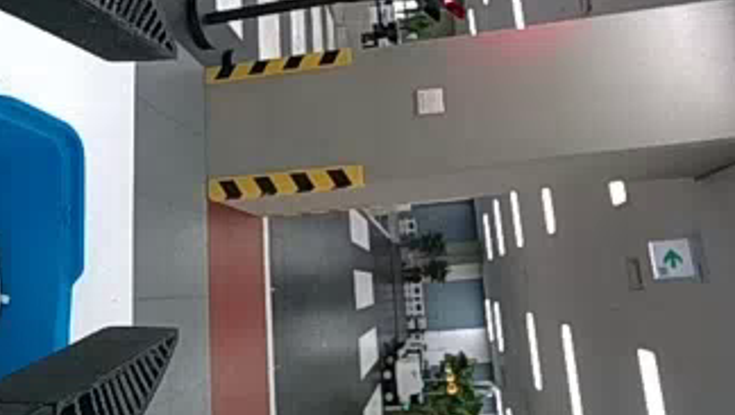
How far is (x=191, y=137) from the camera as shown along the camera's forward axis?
93.23 inches

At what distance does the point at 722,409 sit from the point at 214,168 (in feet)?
10.554

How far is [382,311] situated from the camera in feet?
32.194

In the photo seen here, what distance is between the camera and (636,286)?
399.5cm

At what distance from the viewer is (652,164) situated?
2559 mm

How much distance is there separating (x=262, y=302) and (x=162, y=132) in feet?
5.005

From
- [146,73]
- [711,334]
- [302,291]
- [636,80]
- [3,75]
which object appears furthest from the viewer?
[302,291]

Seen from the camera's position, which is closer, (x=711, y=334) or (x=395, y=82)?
(x=395, y=82)

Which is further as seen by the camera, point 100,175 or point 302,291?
point 302,291

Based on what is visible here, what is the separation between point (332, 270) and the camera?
18.414ft

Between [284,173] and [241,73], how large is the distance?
2.014 ft

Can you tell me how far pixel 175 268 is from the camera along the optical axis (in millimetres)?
2116

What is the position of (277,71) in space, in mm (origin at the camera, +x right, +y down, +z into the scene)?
(-472, -715, 2546)

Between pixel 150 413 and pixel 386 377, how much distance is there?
7.542m

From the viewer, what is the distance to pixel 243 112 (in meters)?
2.527

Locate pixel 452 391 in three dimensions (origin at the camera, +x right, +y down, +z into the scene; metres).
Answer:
(1.545, 3.363, 9.151)

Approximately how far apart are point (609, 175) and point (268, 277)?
7.373 feet

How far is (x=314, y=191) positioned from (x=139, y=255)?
887 millimetres

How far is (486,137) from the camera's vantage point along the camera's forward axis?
2.323 metres

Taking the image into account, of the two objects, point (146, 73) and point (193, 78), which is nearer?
point (146, 73)

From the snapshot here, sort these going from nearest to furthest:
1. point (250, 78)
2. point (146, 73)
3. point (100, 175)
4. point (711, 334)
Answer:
point (100, 175) < point (146, 73) < point (250, 78) < point (711, 334)

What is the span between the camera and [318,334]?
15.358ft

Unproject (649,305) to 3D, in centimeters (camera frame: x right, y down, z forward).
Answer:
(215.2, 74.4, 382.1)
